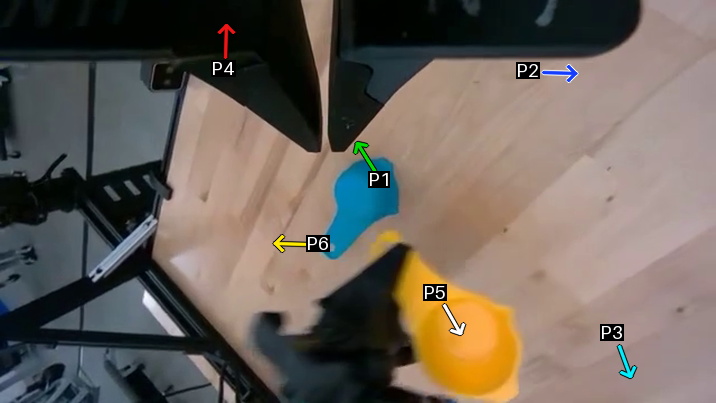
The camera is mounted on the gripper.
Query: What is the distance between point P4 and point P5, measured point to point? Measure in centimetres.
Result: The distance of point P4 from point P5 is about 25.8 centimetres.
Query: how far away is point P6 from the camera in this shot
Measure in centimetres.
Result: The depth of point P6 is 50.6 centimetres.
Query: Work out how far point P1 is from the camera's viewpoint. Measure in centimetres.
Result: The depth of point P1 is 38.1 centimetres.
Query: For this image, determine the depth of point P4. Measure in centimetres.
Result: The picture puts point P4 at a depth of 4.8 centimetres.
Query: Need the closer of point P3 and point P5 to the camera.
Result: The nearer to the camera, of point P3 and point P5, is point P5.
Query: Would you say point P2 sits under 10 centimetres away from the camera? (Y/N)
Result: N
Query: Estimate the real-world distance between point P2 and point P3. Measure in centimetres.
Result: Point P3 lies at a distance from point P2 of about 26.4 centimetres.
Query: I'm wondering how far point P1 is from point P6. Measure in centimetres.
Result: The 3D distance between point P6 and point P1 comes to 20.7 centimetres.
